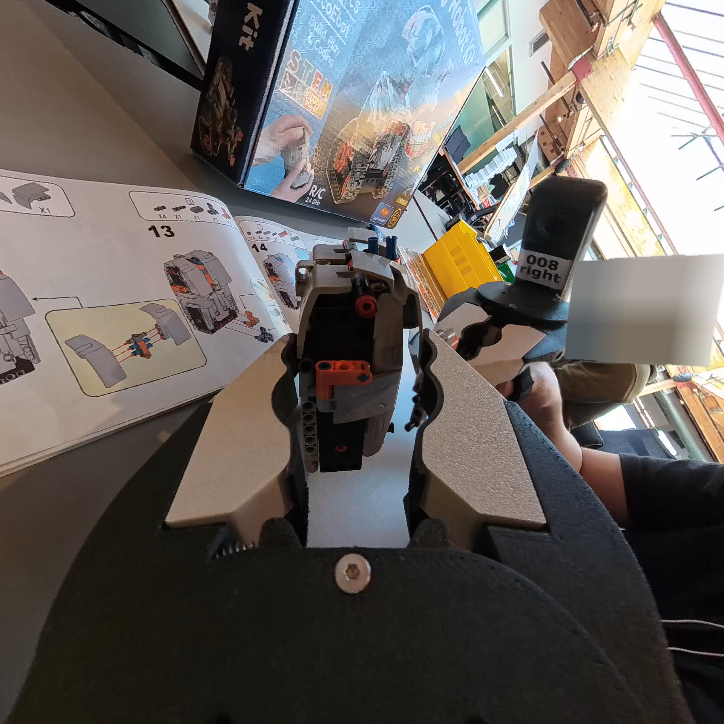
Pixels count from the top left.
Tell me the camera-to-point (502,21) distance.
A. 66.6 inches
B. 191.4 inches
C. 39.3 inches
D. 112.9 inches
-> B
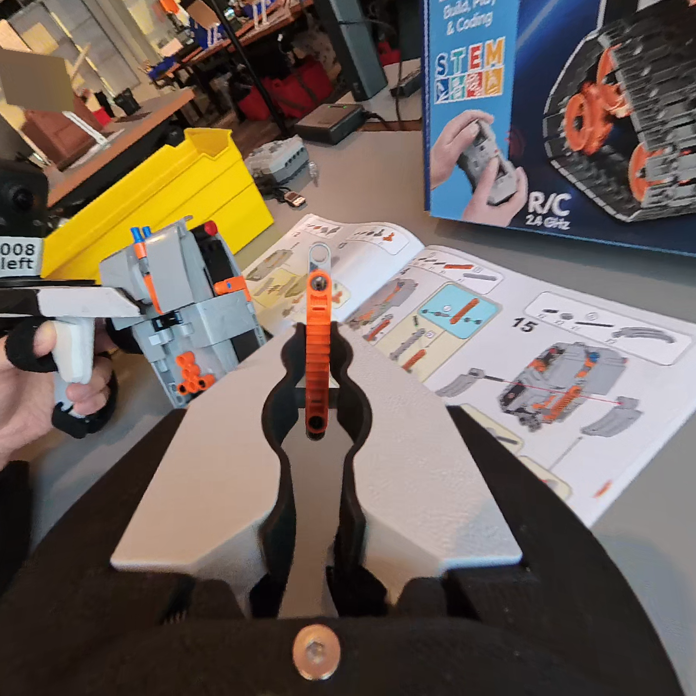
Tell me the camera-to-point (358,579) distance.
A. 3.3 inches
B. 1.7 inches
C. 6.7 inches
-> C
